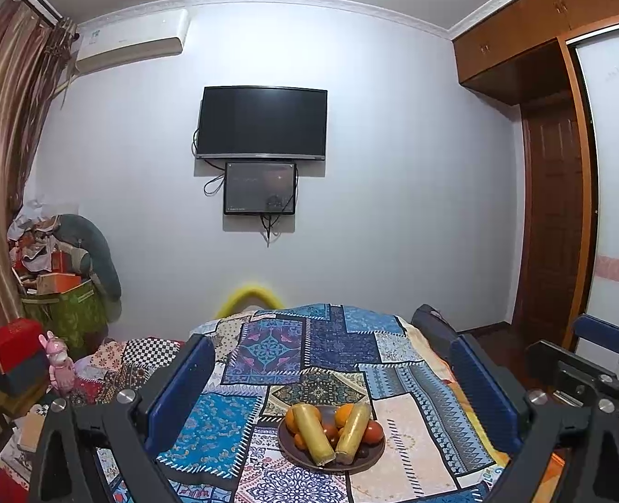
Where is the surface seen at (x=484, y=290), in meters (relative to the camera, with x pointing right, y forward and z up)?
(1.425, 1.982, -0.317)

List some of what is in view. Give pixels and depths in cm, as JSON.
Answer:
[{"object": "round dark plate", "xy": [364, 463], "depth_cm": 35.7}]

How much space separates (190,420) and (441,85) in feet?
7.600

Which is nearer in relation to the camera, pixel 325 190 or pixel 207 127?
pixel 207 127

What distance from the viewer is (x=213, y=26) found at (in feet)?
4.454

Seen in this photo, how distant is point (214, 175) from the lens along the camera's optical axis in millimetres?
1527

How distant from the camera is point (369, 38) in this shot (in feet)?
5.039

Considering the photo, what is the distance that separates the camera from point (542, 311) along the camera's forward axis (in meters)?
1.642

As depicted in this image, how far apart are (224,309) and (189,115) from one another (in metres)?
1.178

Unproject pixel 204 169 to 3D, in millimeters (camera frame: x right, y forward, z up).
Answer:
(-613, 1511, 471)

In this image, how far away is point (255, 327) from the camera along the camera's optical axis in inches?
32.99

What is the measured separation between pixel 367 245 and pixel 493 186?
118.8cm

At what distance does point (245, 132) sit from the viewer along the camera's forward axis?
145.1 centimetres

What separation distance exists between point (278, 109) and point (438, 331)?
5.528 feet

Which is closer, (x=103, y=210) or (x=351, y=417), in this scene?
(x=351, y=417)

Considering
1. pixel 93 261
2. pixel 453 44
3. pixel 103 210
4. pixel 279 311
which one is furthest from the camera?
pixel 453 44

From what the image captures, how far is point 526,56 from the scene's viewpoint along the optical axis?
3.306 ft

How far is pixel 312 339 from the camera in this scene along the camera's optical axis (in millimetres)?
787
